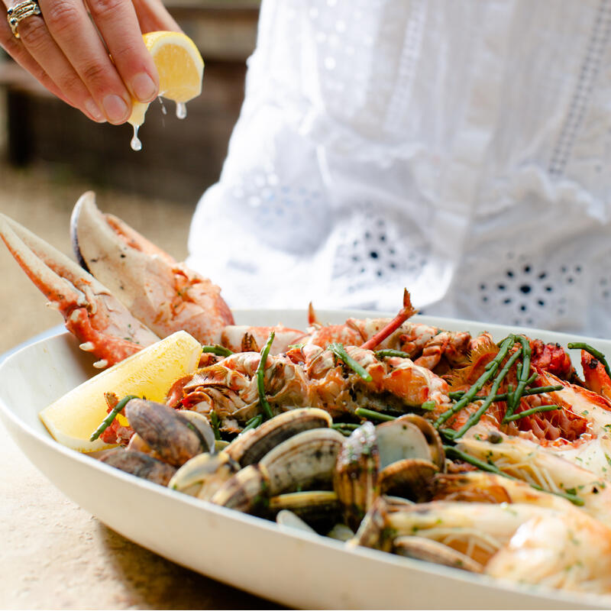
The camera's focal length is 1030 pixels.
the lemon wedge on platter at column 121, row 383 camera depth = 44.4 centimetres
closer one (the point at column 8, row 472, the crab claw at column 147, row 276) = the point at column 8, row 472
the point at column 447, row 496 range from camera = 35.9 centimetres
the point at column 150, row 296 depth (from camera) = 51.7 centimetres
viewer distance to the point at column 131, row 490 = 34.8 centimetres
